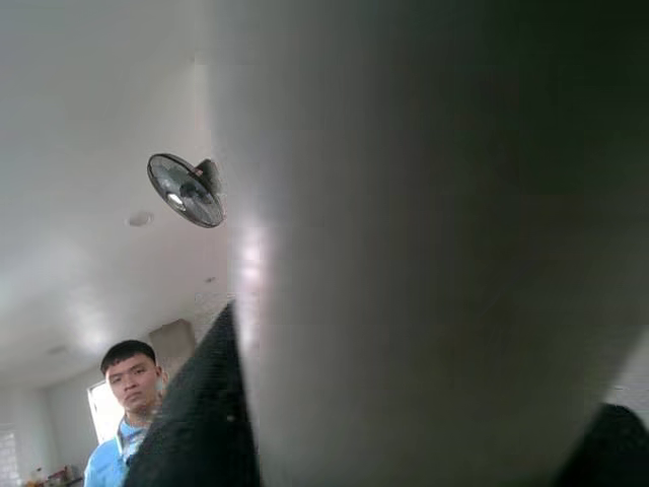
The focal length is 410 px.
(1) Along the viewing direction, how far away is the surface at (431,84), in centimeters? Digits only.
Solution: 6.6
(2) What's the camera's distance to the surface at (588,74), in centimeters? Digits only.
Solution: 6.1
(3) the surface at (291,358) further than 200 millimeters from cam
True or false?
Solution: false
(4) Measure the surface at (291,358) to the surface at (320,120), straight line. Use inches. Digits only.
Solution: 1.8
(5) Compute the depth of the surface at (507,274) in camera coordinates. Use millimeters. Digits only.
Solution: 72
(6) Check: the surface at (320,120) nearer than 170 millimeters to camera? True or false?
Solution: true
